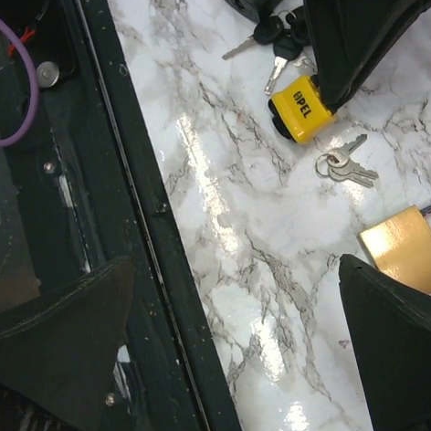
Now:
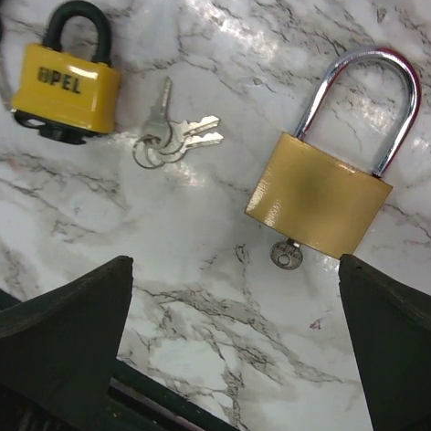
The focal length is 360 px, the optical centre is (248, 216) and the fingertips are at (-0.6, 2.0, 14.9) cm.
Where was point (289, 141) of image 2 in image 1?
[415, 211]
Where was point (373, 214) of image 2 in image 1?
out of view
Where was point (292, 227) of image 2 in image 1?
[384, 263]
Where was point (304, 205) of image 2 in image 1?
[400, 254]
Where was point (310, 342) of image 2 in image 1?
[330, 353]
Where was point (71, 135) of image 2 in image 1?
[285, 131]
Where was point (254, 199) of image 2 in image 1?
[368, 232]
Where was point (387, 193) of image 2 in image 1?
out of view
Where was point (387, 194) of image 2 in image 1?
out of view
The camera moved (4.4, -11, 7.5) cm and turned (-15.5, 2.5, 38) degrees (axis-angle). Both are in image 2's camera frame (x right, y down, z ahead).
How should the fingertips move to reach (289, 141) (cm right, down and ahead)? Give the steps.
Match in image 1: (415, 211)
Lens distortion: small
With the camera's turn undone = (415, 211) rotated by (15.5, -2.5, -38) degrees = (337, 13)
Disparity in y = 13 − 141 = -128 px
Pixels from centre = 13 − 216 = -203 px
Depth = (focal length × move down − pixels from centre × move ahead) / disparity = (360 × (-11) − (-203) × 7.5) / (-128) = (-3960 − (-1522.5)) / (-128) = -2437.5 / (-128) = 19.0 cm
Right of the camera = (x − centre x) × depth / focal length = (289 − 248) × 19.0 / 360 = 2.2 cm
Down from the camera = (y − centre y) × depth / focal length = (141 − 216) × 19.0 / 360 = -4.0 cm
From the fingertips = (right, down, depth) − fingertips = (2.2, -4.0, 19.0) − (-0.6, 2.0, 14.9) = (2.8, -6.0, 4.1) cm
Between the fingers? no
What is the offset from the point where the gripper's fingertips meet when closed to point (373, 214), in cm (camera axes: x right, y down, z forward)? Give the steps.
Match in image 1: out of view, so can't triangulate
Depth ≈ 19.5 cm
Right of the camera = (x − centre x) × depth / focal length = (373 − 248) × 19.5 / 360 = 6.8 cm
Down from the camera = (y − centre y) × depth / focal length = (214 − 216) × 19.5 / 360 = -0.1 cm
From the fingertips = (right, down, depth) − fingertips = (6.8, -0.1, 19.5) − (-0.6, 2.0, 14.9) = (7.4, -2.1, 4.6) cm
Between the fingers? no
